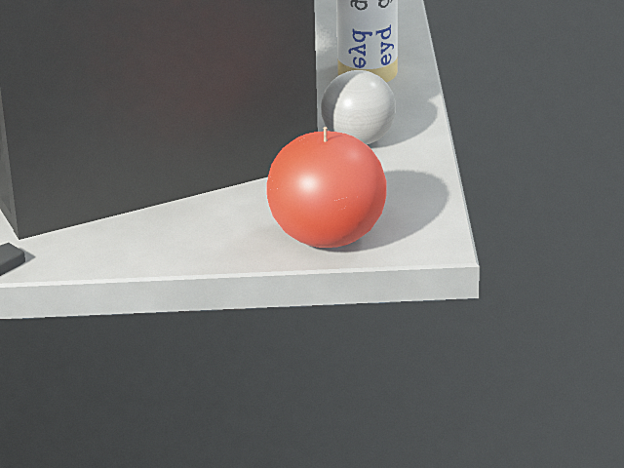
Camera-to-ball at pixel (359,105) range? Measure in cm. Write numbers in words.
One hundred forty-six centimetres
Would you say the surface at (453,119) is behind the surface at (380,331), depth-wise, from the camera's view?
Yep
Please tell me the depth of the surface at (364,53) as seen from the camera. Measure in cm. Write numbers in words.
One hundred fifty-six centimetres
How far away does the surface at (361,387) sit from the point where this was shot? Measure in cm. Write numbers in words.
Two hundred twenty-eight centimetres
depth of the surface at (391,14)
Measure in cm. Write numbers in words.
One hundred fifty-five centimetres
